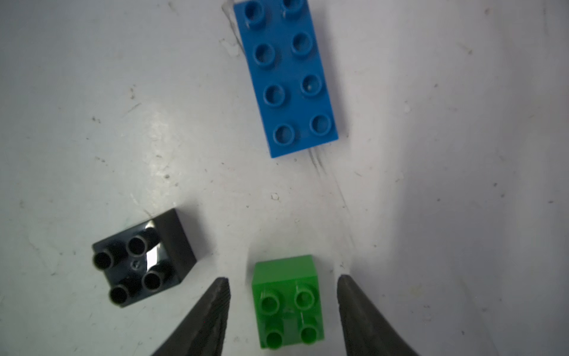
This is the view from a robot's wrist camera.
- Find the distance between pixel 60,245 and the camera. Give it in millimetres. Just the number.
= 111
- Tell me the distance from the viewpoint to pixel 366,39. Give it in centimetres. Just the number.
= 10.4
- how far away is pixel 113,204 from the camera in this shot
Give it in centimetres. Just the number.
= 10.9
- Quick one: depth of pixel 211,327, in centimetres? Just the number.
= 7.8
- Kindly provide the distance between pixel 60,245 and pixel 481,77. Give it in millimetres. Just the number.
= 245
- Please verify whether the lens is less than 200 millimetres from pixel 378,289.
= Yes
